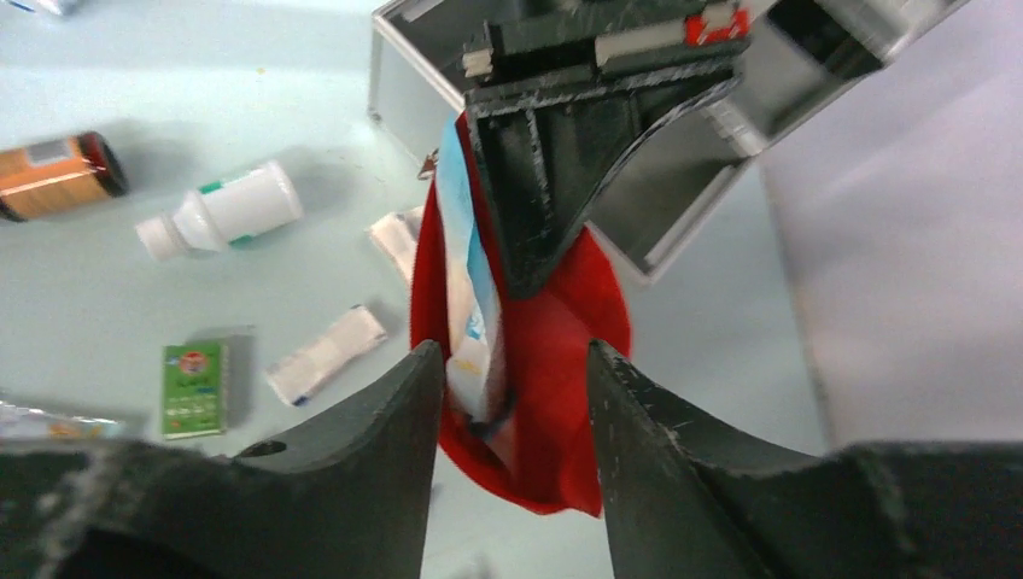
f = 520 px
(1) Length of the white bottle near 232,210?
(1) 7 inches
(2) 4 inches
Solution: 2
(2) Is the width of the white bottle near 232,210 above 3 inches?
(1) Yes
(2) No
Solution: 2
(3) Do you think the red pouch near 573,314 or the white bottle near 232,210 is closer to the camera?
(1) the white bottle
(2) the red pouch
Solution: 2
